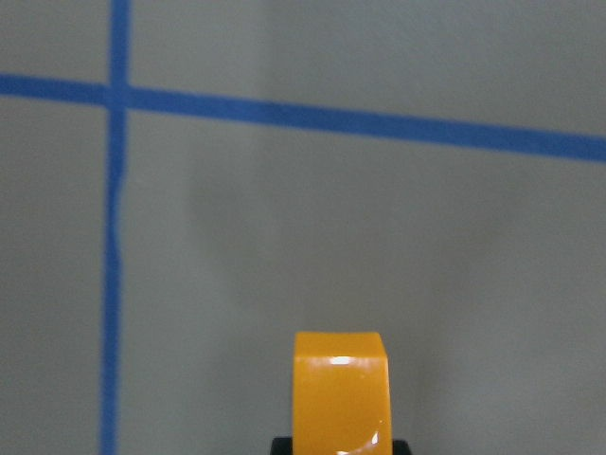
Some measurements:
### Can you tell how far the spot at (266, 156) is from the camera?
It's roughly 7.5 in from the lens.

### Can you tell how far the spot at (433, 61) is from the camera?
It's roughly 7.0 in from the lens.

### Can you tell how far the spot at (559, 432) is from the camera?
It's roughly 7.5 in from the lens.

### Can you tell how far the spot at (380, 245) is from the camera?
It's roughly 7.5 in from the lens.

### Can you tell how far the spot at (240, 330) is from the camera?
It's roughly 8.0 in from the lens.

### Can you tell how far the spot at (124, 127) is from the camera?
It's roughly 7.8 in from the lens.

